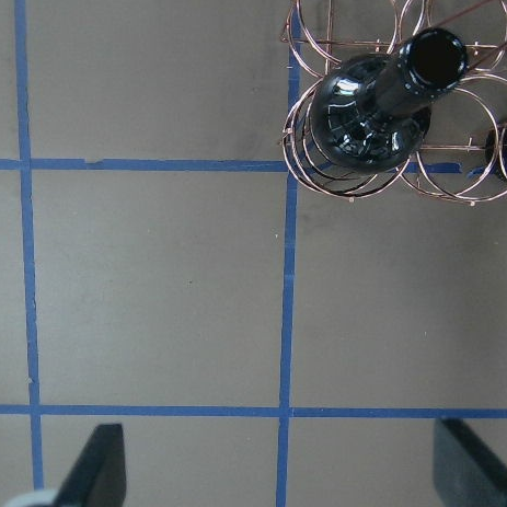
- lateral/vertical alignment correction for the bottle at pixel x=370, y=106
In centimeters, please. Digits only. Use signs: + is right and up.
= (+5.8, +12.1)
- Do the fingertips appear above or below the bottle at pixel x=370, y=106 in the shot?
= below
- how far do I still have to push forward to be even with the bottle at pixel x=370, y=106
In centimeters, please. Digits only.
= 12.1
